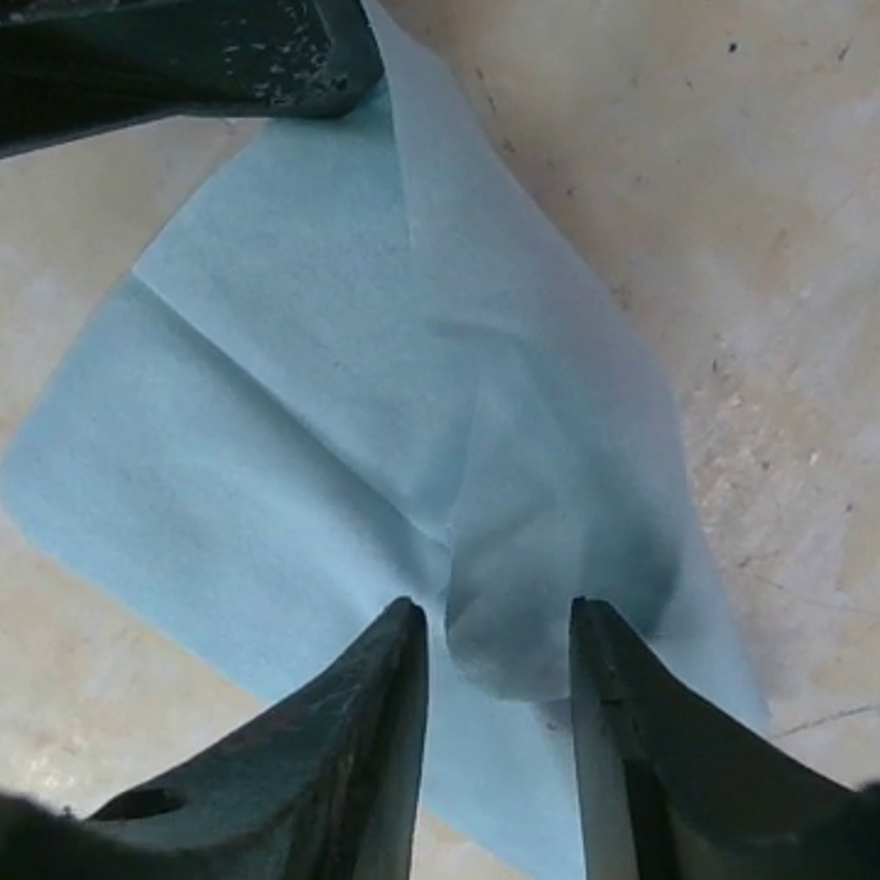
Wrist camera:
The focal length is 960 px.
Before grasping the thin light blue cleaning cloth seen at [359, 390], should you move the gripper right?
no

How far away along the pointing direction is the thin light blue cleaning cloth seen at [359, 390] from the gripper fingertips? Answer in a sentence.
I'd say 31 mm.

